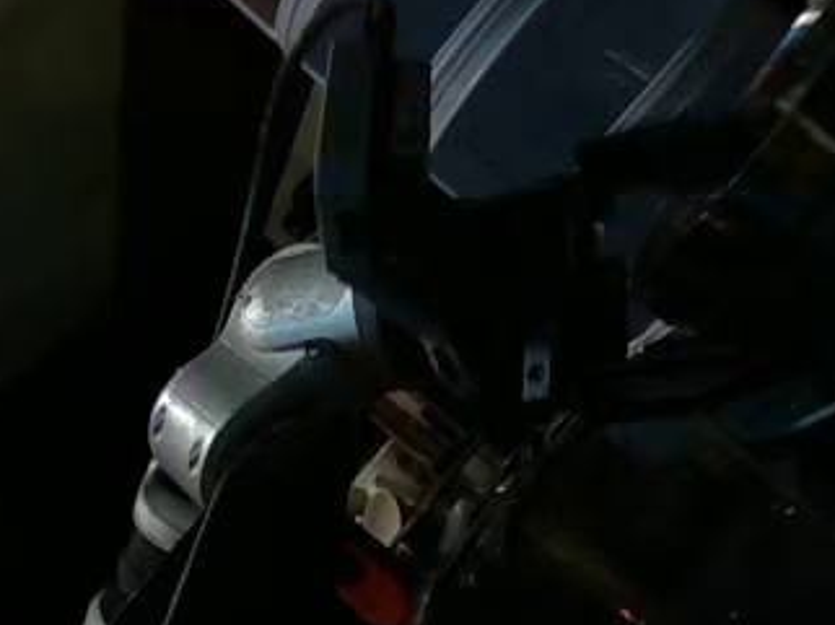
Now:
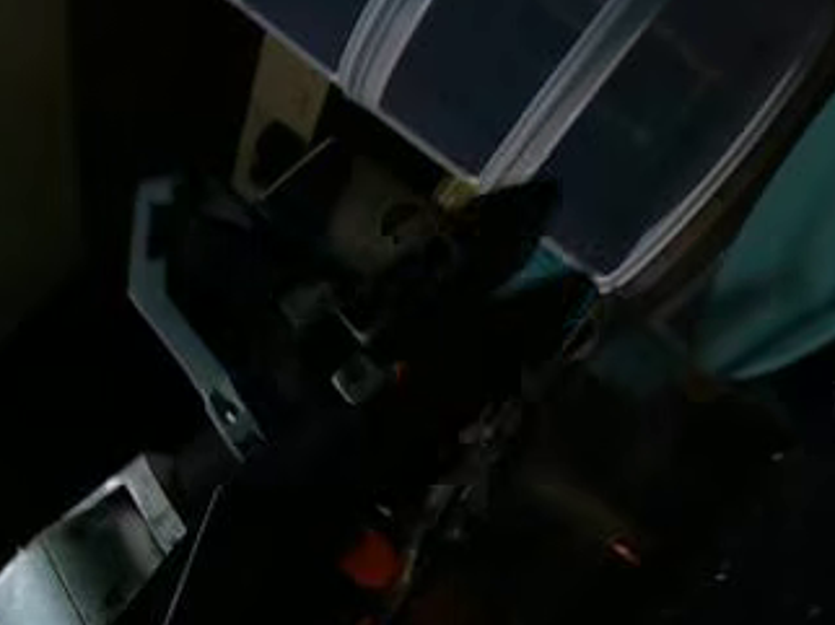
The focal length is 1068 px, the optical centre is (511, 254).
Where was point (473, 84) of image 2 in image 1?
[515, 151]
